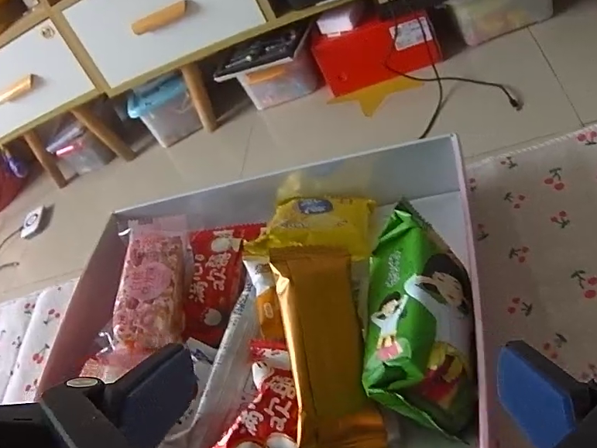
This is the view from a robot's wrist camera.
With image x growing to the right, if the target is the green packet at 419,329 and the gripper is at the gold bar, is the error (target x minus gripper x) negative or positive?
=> positive
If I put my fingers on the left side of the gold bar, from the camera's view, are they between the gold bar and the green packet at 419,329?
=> no
